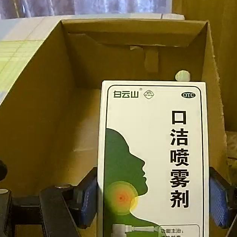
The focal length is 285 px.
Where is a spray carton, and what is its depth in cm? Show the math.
Position in the image: (154, 164)
Edge pixels: (97, 166), (208, 166)
Size in the image = 208 - 97 = 111 px
Actual size ≈ 4.6 cm
Depth = focal length × actual size / size in the image = 285 × 4.6 / 111 = 11.8 cm
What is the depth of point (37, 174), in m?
0.317
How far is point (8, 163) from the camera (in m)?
0.255
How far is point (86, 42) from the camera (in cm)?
38.3
